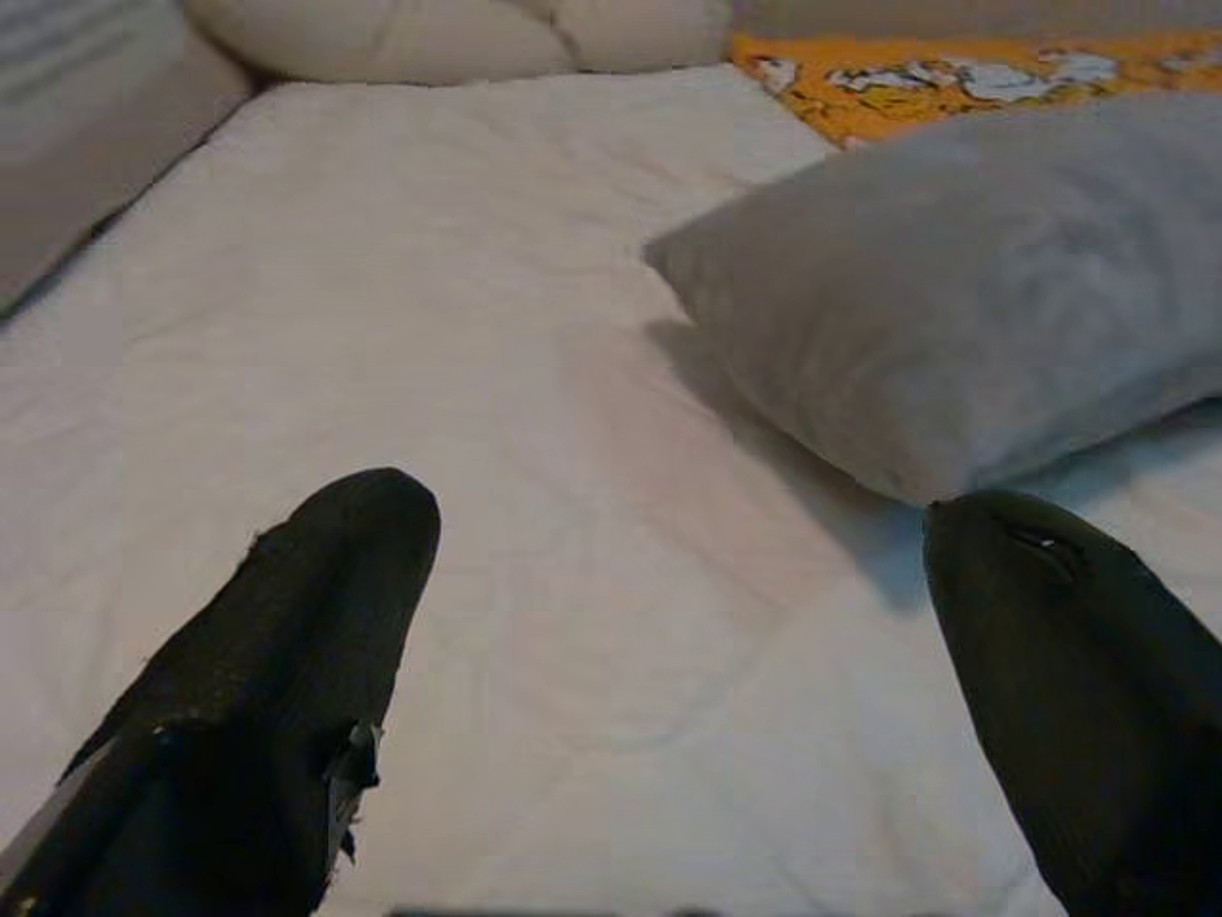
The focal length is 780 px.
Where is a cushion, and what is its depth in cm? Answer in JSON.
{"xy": [434, 42], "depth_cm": 101.9}
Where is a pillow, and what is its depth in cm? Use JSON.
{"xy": [974, 297], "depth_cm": 31.7}
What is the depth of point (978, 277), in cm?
31.9
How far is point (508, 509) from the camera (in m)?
0.392
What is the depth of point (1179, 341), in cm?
33.7
